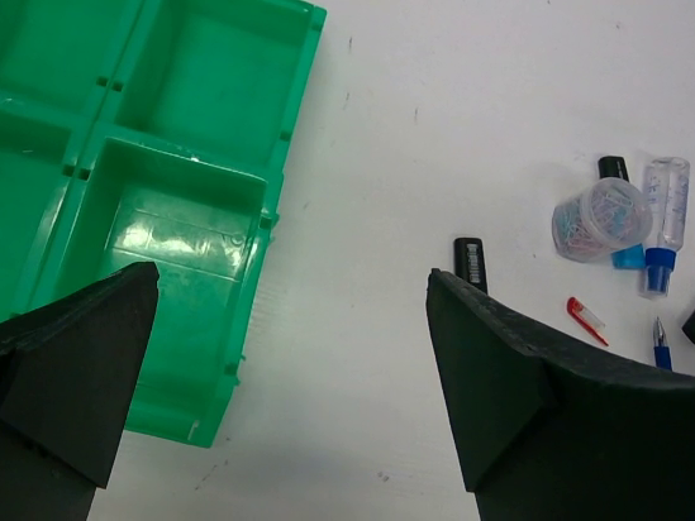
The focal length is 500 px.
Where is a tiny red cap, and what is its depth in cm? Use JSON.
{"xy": [586, 319], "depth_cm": 42.5}
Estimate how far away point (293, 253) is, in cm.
39.1
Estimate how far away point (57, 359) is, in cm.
9.3
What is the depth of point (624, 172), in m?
0.459
